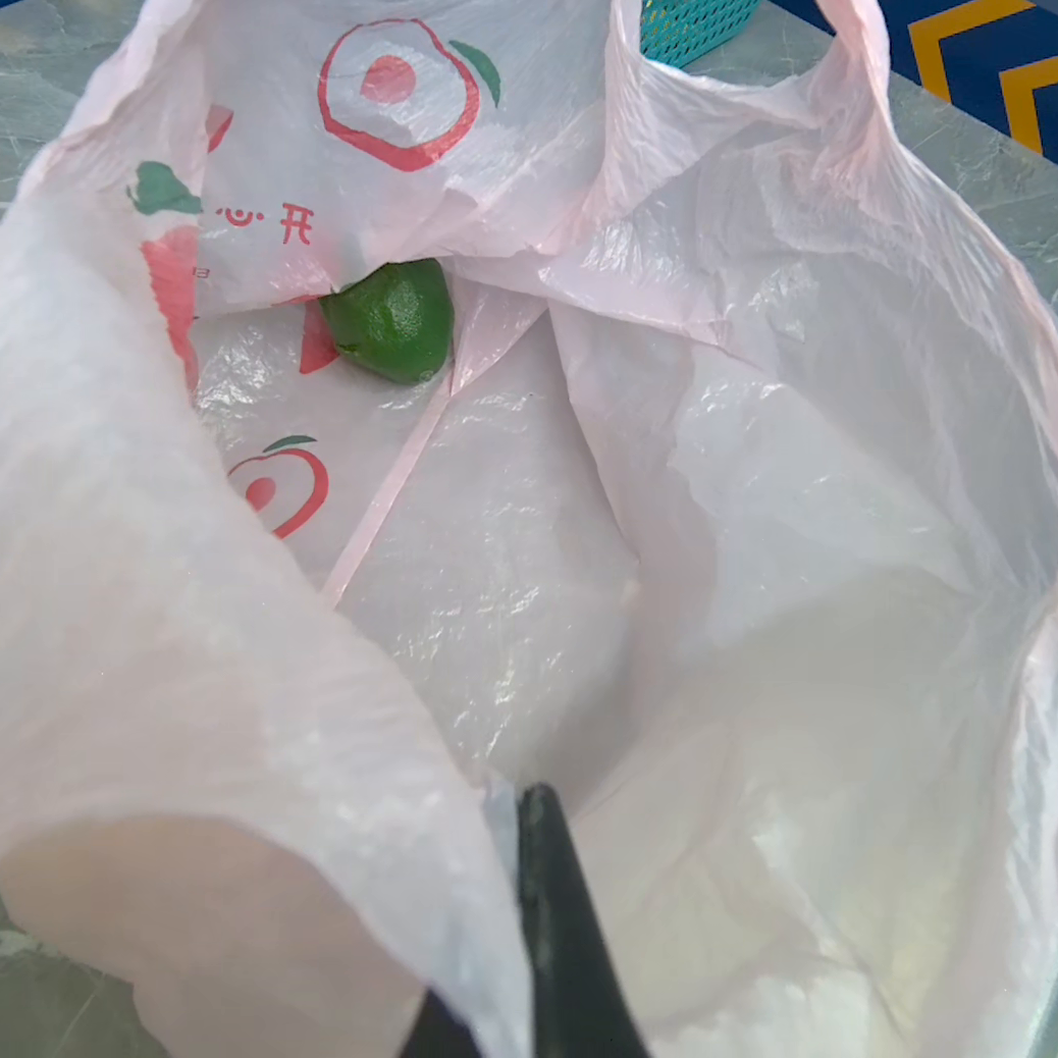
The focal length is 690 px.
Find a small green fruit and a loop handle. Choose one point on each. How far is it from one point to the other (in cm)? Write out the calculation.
Small green fruit: pixel (392, 325), depth ≈ 31.9 cm
Loop handle: pixel (859, 4), depth ≈ 16.4 cm
Offset across the image ≈ 14.9 cm
Depth offset = 31.9 - 16.4 = 15.5 cm
Distance = √(offset across the image² + depth offset²) = √(14.9² + 15.5²) = 21.5 cm
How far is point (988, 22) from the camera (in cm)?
54.2
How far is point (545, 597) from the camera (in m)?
0.309
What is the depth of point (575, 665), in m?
0.296
